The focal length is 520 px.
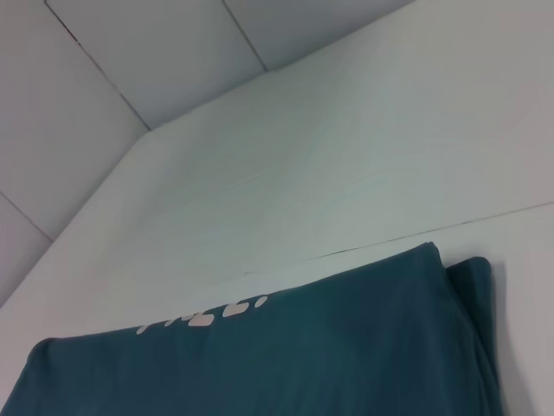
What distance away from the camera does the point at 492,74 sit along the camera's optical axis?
0.566 metres

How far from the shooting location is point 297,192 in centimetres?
61.4

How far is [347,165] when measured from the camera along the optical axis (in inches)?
23.42

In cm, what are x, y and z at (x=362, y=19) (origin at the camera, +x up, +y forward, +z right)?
(33.4, 92.6, 14.1)

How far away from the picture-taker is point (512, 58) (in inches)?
22.34

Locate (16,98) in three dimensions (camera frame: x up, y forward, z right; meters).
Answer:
(0.217, 1.032, -0.516)

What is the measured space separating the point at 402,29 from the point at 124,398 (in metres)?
0.645

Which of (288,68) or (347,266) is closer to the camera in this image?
(347,266)

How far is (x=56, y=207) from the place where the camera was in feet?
3.484

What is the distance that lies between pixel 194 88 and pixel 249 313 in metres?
0.774

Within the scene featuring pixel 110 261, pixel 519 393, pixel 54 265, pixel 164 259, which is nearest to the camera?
pixel 519 393

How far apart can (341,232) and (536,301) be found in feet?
0.659

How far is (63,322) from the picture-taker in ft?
2.359

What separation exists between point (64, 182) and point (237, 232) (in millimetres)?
612

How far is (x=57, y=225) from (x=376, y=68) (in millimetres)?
696

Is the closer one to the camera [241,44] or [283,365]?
[283,365]

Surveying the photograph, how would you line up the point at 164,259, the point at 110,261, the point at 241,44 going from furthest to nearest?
the point at 241,44 → the point at 110,261 → the point at 164,259

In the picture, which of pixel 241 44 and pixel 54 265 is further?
pixel 241 44

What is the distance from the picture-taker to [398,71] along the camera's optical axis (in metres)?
0.706

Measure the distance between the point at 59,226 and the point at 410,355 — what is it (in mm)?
891

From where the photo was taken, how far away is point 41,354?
2.073 feet

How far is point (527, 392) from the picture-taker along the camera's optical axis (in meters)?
0.298

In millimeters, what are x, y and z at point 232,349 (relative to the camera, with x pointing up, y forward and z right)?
(-122, 460, -43)
